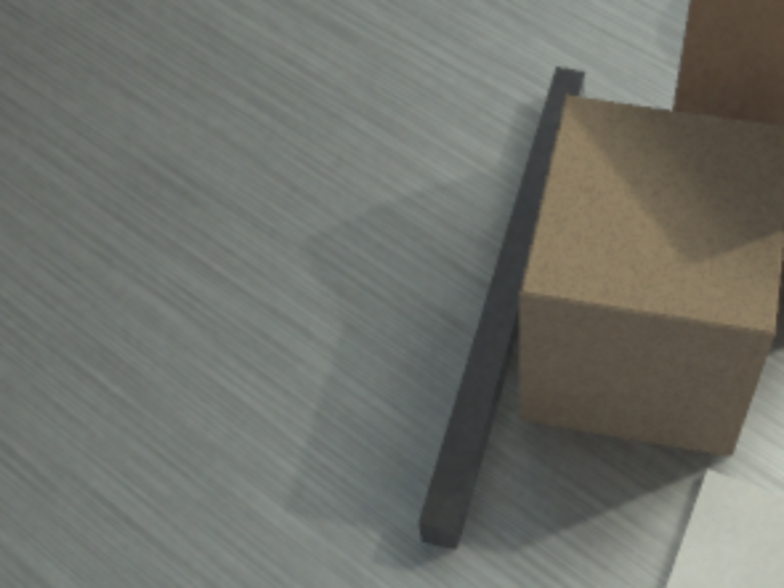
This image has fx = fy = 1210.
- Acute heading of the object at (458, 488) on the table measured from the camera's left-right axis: 73 degrees
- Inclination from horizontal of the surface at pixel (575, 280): 0 degrees
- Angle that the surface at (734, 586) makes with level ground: 0 degrees
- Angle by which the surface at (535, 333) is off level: 90 degrees
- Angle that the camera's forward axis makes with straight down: 34 degrees
